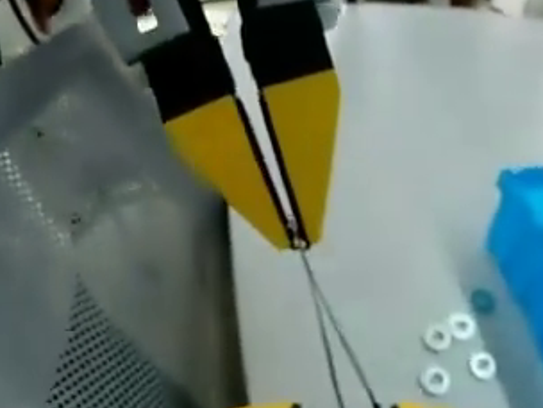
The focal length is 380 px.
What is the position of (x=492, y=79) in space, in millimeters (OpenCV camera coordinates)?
(269, -161, 399)

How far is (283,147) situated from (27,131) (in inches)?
6.01

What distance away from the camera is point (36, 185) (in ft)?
0.552

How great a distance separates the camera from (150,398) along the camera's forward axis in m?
0.163

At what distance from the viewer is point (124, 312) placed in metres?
0.182

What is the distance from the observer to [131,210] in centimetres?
21.4

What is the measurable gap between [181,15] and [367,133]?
0.815 ft

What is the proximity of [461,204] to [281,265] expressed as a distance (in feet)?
0.442

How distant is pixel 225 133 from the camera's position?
0.100m

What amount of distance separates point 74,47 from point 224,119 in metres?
0.163

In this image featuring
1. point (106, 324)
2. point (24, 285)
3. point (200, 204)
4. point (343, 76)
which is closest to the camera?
point (24, 285)

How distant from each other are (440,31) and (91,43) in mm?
557

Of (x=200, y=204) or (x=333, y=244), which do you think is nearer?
(x=333, y=244)

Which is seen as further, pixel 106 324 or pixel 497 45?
pixel 497 45

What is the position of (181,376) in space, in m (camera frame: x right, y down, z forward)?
(-0.051, 0.089, 0.182)

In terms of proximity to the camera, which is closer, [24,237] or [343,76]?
[24,237]

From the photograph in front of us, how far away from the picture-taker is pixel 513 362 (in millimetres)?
155

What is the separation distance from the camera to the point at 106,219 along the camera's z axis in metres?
0.198

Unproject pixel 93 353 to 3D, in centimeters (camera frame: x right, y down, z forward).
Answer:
(-8.8, 6.8, 15.7)

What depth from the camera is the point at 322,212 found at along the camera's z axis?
4.16 inches

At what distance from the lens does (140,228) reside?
21.5 cm

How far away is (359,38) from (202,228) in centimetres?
40.3

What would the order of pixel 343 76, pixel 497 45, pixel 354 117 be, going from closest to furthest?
1. pixel 354 117
2. pixel 343 76
3. pixel 497 45
